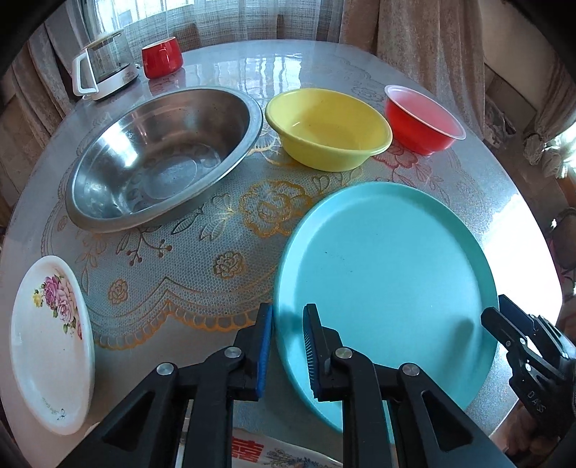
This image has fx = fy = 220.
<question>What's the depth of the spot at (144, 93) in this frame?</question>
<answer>Roughly 27.3 cm.</answer>
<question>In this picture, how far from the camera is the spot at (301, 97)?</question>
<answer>That's 18.8 cm.</answer>
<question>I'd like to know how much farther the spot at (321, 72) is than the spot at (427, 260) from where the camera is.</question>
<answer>I'd say 15.4 cm.</answer>
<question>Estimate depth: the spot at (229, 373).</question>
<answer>I'd say 6.8 cm.</answer>
